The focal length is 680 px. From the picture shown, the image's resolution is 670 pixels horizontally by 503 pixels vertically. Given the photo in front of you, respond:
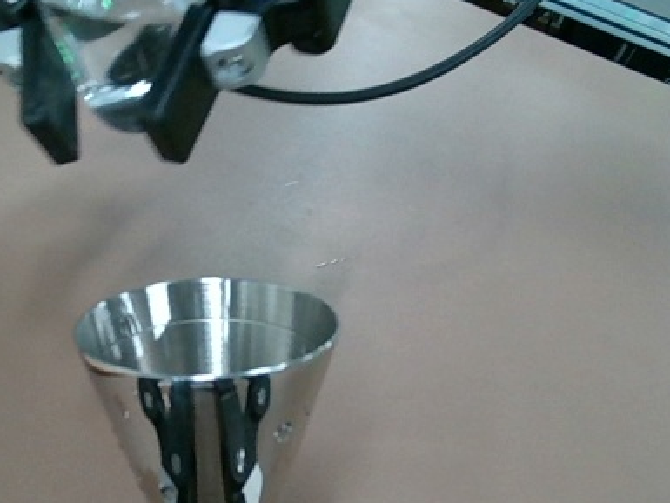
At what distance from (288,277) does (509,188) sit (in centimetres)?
26.6

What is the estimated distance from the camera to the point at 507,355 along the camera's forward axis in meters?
0.384

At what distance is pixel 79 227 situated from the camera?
1.149 feet

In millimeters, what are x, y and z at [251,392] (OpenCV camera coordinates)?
(-12, 21, 98)

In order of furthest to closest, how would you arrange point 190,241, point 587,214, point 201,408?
point 587,214 → point 190,241 → point 201,408

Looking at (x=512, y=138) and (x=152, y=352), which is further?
(x=512, y=138)

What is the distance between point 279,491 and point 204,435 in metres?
0.024

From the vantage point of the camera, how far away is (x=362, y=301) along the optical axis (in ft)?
1.248

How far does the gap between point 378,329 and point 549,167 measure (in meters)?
0.340

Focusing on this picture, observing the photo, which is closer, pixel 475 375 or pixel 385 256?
pixel 475 375

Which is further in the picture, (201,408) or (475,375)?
(475,375)

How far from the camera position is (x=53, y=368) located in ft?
0.884

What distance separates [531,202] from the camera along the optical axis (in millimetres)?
564

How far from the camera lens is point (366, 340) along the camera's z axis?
35.4 centimetres

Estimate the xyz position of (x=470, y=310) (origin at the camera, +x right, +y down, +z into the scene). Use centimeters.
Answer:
(7.9, 3.6, 40.8)

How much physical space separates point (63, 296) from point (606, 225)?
442 millimetres

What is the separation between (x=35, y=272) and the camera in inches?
12.24

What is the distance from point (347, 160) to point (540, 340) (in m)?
0.196

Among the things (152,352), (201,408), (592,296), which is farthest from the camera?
(592,296)

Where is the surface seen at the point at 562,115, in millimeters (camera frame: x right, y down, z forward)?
(245, -145, 777)

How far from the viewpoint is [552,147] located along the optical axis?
68.8cm

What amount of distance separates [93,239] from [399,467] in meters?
0.193

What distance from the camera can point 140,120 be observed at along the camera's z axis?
0.200 m
